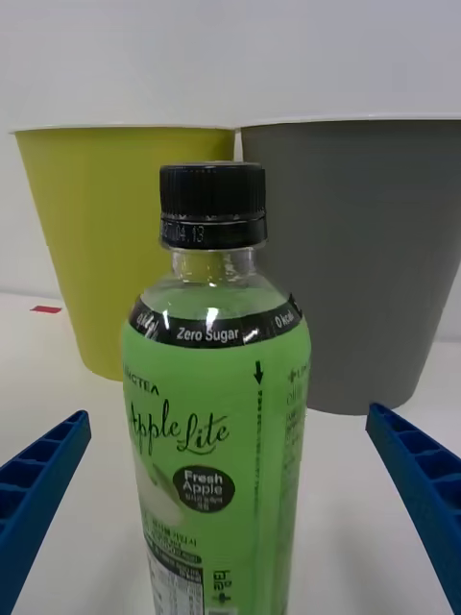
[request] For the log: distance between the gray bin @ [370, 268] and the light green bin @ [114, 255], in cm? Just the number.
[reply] 19.8
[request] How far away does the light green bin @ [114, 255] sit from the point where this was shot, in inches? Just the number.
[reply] 12.2
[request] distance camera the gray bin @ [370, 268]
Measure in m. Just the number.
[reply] 0.261
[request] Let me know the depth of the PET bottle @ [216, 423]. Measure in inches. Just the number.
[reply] 4.0
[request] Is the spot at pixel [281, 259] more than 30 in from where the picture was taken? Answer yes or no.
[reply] No
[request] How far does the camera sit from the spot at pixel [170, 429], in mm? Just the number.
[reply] 106
